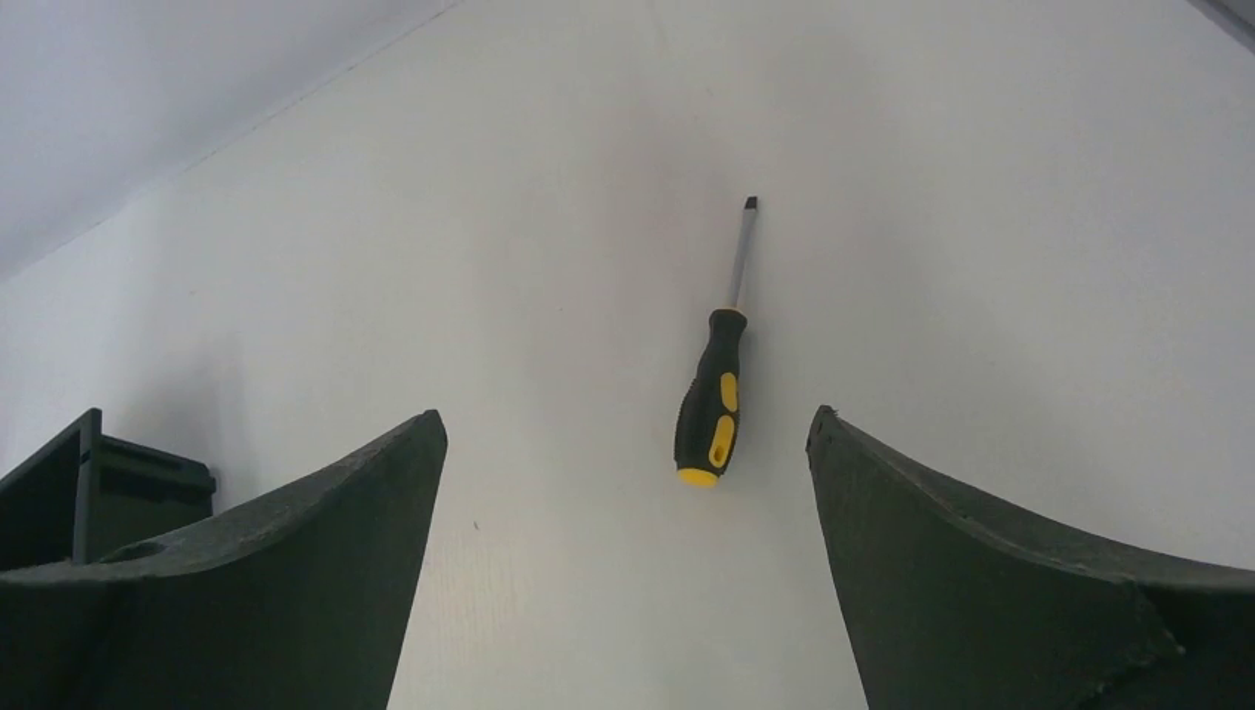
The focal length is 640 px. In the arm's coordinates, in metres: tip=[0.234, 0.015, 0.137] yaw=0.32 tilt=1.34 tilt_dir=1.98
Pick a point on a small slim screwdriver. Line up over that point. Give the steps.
Small slim screwdriver: pixel (708, 422)
Going straight down, the gripper lands at: (753, 522)
Error right in the picture ~ -0.011 m
Error up in the picture ~ 0.039 m
Picture right, in the arm's axes = (cos(yaw), sin(yaw)) = (cos(0.32), sin(0.32)) = (0.949, 0.315)
Picture up, in the arm's axes = (-sin(yaw), cos(yaw)) = (-0.315, 0.949)
Move = error right * picture right + error up * picture up = -0.011 * (0.949, 0.315) + 0.039 * (-0.315, 0.949) = (-0.023, 0.034) m
Goal = tip + move = (0.234, 0.015) + (-0.023, 0.034) = (0.211, 0.049) m
Length of the move = sqrt((-0.023)**2 + 0.034**2) = 0.041 m
Lined up before the move (within 0.02 m)? 0.041 >= 0.02, so no
